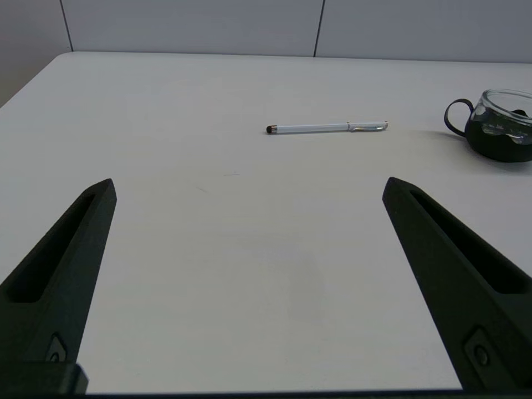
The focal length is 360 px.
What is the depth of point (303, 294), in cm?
23.1
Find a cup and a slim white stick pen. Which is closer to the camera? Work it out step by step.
Cup: at (516, 123), depth ≈ 32.6 cm
Slim white stick pen: at (361, 126), depth ≈ 40.0 cm
Depths: 32.6 < 40.0
Answer: cup
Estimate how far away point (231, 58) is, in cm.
57.7
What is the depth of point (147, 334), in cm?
20.7
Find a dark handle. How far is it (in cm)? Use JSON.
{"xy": [462, 100], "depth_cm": 37.4}
